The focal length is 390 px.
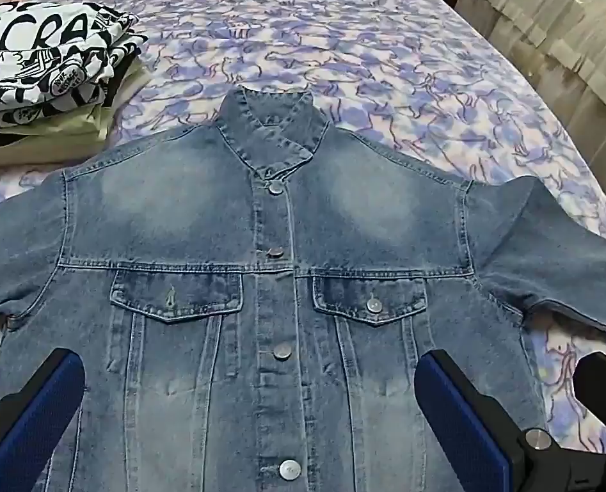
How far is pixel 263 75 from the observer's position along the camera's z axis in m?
0.62

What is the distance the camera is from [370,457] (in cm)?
29.7

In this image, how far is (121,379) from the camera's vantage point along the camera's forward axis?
30.1 centimetres

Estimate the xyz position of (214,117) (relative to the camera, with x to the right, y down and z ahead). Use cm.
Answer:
(-12.7, -18.9, 54.7)

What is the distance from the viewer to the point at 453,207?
0.48 meters

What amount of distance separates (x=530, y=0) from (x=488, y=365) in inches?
59.86

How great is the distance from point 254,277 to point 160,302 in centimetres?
9.7

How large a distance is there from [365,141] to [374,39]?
0.40 m

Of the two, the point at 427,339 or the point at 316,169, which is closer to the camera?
the point at 427,339

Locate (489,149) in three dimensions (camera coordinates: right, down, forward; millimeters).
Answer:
(301, -150, 568)

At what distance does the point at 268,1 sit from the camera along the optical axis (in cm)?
89.1

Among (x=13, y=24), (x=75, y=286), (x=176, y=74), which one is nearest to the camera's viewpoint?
(x=75, y=286)

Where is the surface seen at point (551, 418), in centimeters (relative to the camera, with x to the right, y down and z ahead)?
(27.8, 18.4, 33.8)

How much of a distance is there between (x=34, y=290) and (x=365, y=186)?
0.41m

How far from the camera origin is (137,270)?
1.235ft

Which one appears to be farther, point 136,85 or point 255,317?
point 136,85

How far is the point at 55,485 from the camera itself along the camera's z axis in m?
0.24

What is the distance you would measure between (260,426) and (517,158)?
0.57m

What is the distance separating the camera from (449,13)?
964 mm

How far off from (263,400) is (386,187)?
0.31m

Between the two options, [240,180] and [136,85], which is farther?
[136,85]

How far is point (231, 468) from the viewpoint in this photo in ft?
0.89

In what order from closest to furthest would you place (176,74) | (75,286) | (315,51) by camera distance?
1. (75,286)
2. (176,74)
3. (315,51)
